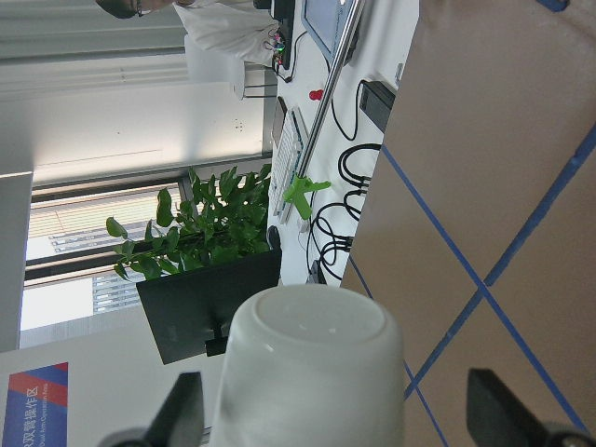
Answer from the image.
Can you see whether the point at (x=323, y=396) or the point at (x=531, y=353) is farther from the camera?
=> The point at (x=531, y=353)
Find the distance between the point at (x=431, y=383) and the camera. Answer in mm.
=> About 575 millimeters
Is the point at (x=303, y=342) in excess of 70 millimeters from the lens?
=> Yes
So is the point at (x=425, y=173) further from the camera than 740 millimeters, would you say?
=> No
Looking at this photo, what's the depth of the point at (x=209, y=341) (mm)?
=> About 1096 millimeters
